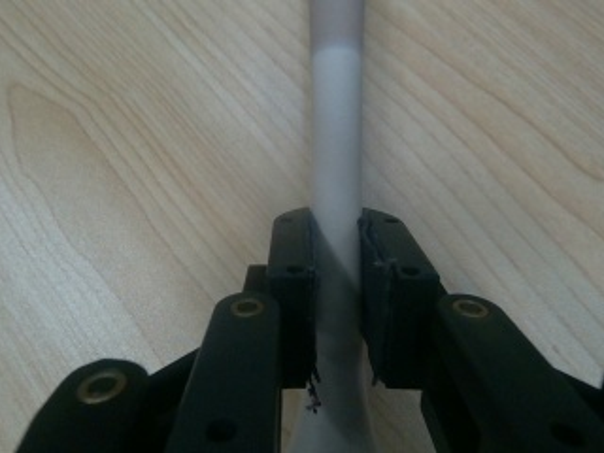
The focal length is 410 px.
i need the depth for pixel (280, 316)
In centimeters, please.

approximately 7.0 cm

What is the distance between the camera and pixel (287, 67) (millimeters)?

approximately 142 mm

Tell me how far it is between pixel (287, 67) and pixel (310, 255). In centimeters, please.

approximately 8.7 cm

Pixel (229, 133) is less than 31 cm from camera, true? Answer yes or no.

yes

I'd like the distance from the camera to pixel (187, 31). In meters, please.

approximately 0.144 m

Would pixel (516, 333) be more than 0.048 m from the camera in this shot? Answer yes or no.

yes

